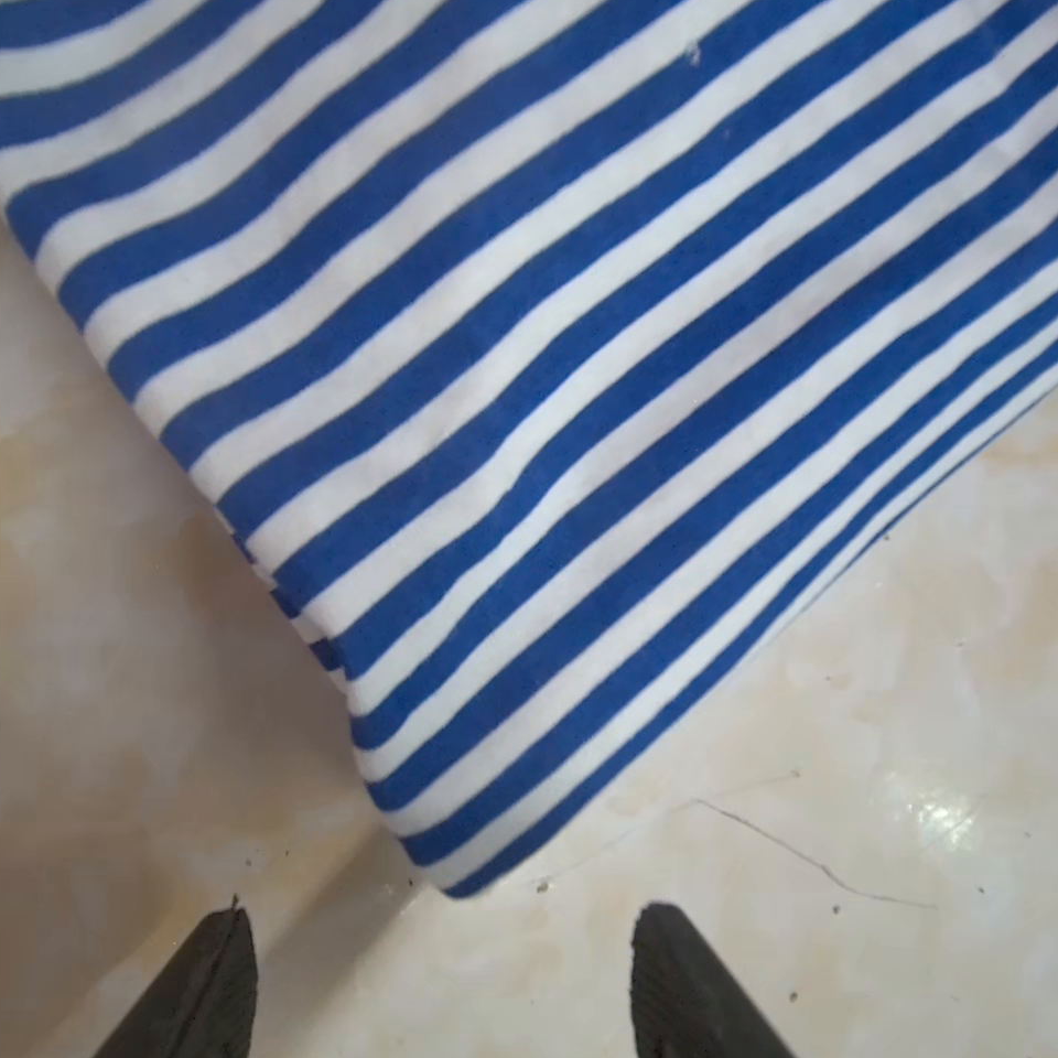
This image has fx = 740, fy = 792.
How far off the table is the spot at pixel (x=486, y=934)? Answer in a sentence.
It's 0.0 cm up.
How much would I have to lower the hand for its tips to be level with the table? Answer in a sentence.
The drop is 2.7 cm.
